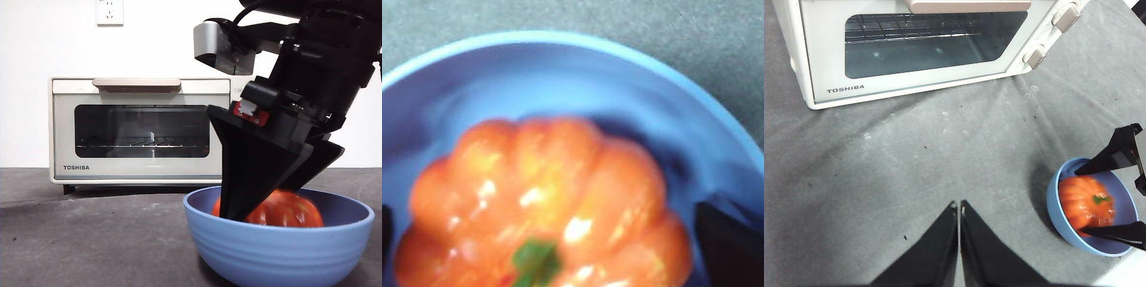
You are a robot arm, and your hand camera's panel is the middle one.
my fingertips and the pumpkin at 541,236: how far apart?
1.6 centimetres
